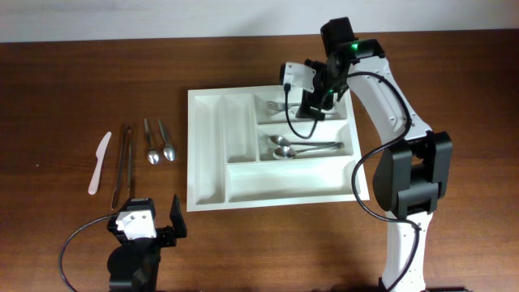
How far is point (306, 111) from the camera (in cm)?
81.6
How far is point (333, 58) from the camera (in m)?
0.67
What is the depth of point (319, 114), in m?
0.83
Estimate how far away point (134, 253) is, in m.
0.60
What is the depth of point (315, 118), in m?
0.83
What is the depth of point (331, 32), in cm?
73.7
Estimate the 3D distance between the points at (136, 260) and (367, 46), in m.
0.53
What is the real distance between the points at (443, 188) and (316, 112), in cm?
33.8
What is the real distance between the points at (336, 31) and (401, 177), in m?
0.33
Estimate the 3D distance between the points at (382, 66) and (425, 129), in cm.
13.9
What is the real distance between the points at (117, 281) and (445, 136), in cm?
53.2
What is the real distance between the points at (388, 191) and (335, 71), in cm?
24.3
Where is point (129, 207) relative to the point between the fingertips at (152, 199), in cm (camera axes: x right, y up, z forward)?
-4.7, -1.6, -0.8
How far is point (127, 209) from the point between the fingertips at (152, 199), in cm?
5.5
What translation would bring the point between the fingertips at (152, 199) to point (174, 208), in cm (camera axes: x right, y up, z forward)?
5.7, -1.1, -4.8
